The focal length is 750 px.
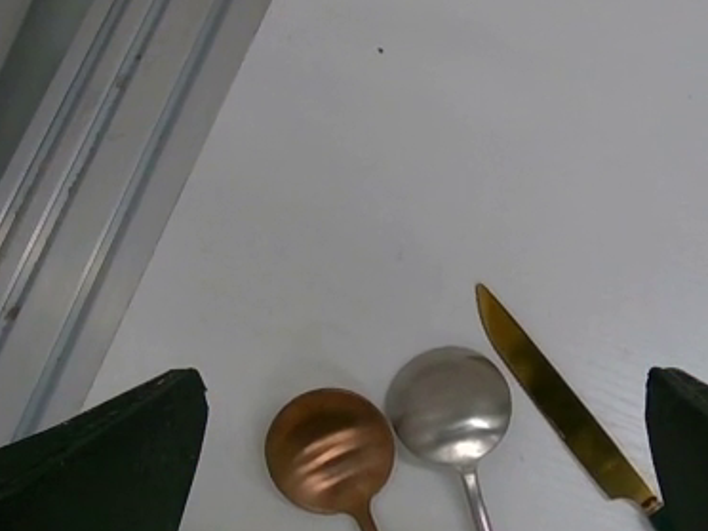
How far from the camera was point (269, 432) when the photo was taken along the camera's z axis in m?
0.29

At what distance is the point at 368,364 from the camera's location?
0.31 m

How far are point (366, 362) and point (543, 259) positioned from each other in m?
0.09

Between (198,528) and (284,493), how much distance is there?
0.131 ft

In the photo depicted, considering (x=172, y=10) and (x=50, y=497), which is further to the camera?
(x=172, y=10)

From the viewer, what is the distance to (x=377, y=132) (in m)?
0.35

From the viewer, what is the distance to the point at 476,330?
0.31 meters

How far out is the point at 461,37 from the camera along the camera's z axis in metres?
0.36

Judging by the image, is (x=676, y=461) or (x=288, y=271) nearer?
(x=676, y=461)

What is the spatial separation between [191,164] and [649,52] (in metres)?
0.22

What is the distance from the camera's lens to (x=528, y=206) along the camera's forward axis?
0.33 metres

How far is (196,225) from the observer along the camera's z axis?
34.1cm

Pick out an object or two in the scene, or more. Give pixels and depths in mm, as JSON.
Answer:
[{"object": "copper spoon", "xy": [328, 450], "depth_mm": 281}, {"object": "silver spoon", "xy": [448, 406], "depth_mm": 291}]

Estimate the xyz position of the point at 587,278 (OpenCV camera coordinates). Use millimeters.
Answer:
(101, 6, 315)

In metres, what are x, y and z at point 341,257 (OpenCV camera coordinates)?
(-0.005, -0.003, 0.329)

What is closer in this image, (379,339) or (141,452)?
(141,452)

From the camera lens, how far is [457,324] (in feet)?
1.03

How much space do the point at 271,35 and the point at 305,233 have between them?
0.10 m
